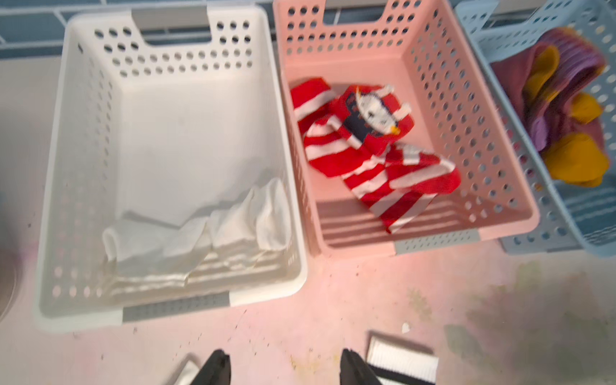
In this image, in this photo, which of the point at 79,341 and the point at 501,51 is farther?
the point at 501,51

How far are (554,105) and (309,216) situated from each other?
0.307m

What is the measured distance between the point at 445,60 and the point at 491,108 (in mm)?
91

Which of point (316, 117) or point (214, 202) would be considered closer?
point (214, 202)

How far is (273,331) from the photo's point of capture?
0.247m

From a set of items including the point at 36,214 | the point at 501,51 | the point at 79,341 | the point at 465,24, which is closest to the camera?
the point at 79,341

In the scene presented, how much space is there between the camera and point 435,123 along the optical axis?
348 mm

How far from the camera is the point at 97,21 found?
10.07 inches

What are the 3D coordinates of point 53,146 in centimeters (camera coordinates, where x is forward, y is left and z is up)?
(20.0, 22.9, 3.9)

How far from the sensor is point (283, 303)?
258 mm

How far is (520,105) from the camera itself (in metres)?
0.303

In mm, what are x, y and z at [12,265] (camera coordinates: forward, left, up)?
(224, 317, -72)

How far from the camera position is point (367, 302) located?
0.273 meters

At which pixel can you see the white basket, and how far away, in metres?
(60, 170), 0.199 metres

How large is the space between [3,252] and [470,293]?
53.0 cm

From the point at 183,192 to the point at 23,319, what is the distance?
0.202m

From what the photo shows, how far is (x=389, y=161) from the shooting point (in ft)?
0.896

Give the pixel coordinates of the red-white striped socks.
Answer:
(370, 159)

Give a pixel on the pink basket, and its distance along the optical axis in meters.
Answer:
(471, 114), 0.299 meters

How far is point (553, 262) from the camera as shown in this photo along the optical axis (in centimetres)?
32.6
